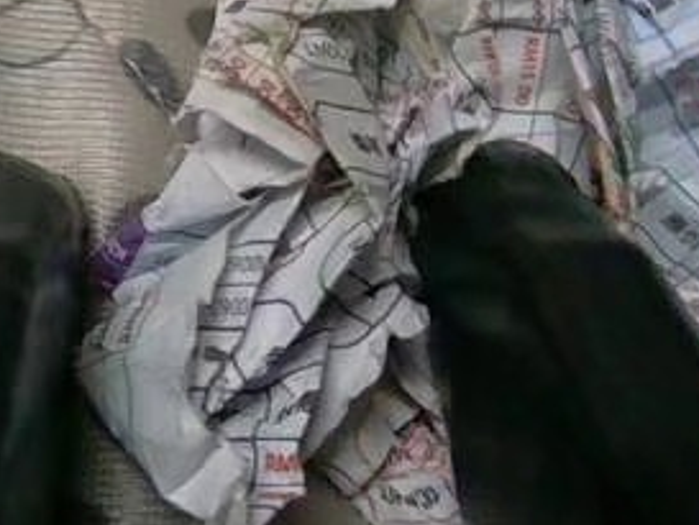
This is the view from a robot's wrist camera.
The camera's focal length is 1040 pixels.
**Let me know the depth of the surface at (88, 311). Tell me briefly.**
The camera is 3.6 in from the surface at (88, 311).

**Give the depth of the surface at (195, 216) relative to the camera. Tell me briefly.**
It's roughly 3.6 in from the lens.

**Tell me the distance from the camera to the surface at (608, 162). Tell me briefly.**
I'd say 4.2 in.

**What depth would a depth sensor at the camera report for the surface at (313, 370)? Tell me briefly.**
Maybe 3.5 in.

